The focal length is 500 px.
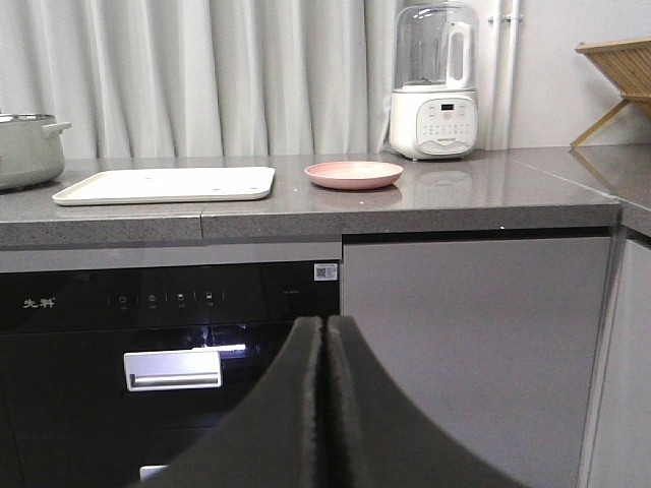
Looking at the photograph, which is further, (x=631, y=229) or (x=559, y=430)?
(x=559, y=430)

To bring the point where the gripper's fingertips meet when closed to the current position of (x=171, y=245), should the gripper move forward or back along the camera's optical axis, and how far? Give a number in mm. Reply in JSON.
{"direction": "forward", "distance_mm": 696}

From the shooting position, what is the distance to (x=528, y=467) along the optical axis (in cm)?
98.8

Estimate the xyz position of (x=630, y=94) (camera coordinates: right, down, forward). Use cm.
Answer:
(79.1, -35.1, 131.3)

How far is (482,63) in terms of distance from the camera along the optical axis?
135.5 cm

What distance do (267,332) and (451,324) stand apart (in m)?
0.322

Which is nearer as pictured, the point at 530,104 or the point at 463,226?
the point at 463,226

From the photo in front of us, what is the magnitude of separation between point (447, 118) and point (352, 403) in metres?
1.184

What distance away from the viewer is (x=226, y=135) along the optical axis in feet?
4.603

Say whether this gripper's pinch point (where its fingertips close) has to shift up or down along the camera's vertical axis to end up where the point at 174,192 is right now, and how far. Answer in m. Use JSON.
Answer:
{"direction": "up", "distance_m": 0.097}

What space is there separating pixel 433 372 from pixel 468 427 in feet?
0.462

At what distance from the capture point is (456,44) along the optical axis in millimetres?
1201

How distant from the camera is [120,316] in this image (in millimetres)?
853

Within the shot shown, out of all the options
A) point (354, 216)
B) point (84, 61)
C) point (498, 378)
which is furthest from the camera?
point (84, 61)

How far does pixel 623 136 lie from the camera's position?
143.3cm

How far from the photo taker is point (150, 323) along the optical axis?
860 mm

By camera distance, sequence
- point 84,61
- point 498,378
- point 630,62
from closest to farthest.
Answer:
point 498,378 < point 630,62 < point 84,61

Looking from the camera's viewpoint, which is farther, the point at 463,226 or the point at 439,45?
the point at 439,45

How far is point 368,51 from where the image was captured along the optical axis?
53.49 inches

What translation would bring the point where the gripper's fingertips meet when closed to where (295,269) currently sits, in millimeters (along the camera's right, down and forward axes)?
(-49, 39, 723)

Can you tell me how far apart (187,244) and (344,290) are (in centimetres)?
27.0

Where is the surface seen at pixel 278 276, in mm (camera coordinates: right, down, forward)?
(-78, 79, 846)

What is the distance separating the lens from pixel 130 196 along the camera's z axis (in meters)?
0.876

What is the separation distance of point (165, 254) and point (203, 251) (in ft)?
0.205

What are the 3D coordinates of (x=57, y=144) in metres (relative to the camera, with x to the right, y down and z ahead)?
(-0.552, -0.174, 1.048)

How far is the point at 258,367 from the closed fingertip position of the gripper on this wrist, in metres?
0.814

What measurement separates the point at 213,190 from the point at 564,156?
35.01 inches
